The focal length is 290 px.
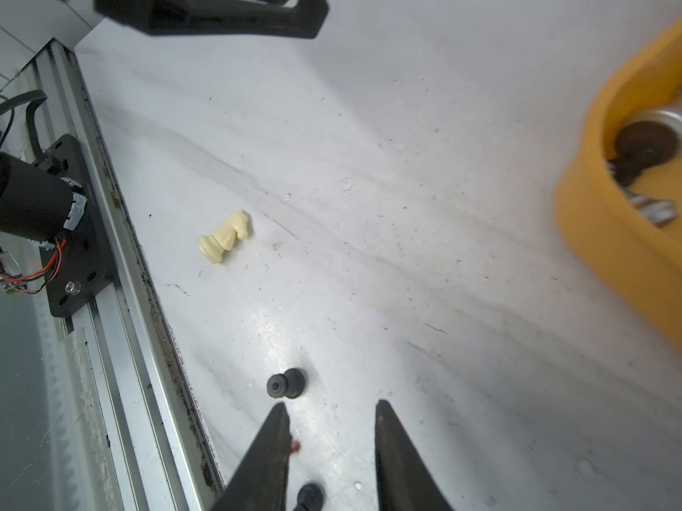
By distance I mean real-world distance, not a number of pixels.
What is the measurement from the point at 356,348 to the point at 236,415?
9.4 cm

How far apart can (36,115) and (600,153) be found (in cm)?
56.8

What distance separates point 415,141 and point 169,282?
0.736ft

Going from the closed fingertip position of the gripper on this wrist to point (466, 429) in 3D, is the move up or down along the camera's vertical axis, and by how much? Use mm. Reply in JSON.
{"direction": "down", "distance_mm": 39}

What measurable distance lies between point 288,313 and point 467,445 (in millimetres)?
129

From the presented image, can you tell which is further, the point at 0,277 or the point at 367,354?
the point at 0,277

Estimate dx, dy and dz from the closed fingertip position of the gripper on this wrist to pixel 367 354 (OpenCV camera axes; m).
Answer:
(0.020, 0.009, 0.088)

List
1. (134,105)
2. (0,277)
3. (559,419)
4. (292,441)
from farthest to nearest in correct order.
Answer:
(134,105) > (0,277) > (292,441) > (559,419)

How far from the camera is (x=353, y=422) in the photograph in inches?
6.90

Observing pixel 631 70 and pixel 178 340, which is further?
pixel 178 340

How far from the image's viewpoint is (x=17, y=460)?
0.733ft

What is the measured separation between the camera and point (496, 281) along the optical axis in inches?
6.99

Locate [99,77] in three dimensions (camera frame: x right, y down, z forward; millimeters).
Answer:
(-306, -210, 348)

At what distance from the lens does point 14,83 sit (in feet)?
1.285

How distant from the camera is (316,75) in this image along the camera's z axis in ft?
0.841

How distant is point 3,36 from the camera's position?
1.192 feet

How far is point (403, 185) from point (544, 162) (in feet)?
0.288

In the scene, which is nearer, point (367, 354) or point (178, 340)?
point (367, 354)

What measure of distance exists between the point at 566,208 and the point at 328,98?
0.618ft

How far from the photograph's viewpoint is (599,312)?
161mm

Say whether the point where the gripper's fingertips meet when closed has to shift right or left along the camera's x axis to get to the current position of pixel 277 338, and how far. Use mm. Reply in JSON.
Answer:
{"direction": "left", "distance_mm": 42}

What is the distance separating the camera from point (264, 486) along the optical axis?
6.3 cm

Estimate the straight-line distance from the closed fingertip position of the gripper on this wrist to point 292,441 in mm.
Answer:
110

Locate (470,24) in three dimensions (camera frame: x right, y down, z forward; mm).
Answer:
(101, -170, 231)

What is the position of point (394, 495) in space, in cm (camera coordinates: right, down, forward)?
(1.2, 5.1, 6.6)

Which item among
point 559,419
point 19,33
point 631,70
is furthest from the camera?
point 19,33

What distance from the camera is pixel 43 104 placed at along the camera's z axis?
35.4cm
